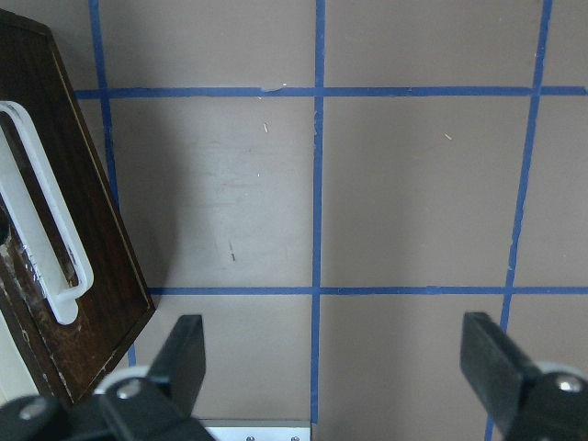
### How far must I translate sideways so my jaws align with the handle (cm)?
left: 21.3

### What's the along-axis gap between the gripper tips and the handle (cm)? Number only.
17.9

